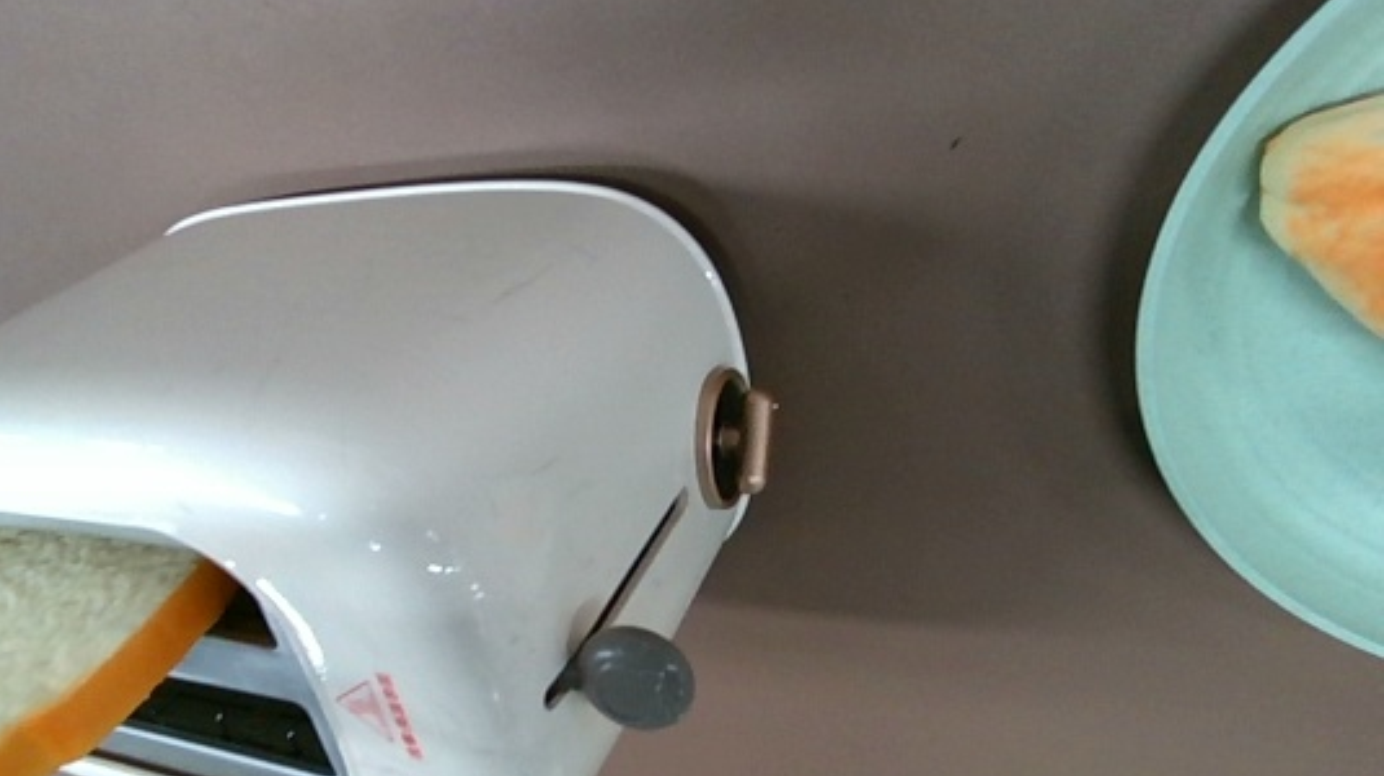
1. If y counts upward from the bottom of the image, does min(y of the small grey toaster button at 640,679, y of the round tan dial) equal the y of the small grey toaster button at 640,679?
yes
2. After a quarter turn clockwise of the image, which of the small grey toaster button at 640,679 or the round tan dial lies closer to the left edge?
the small grey toaster button
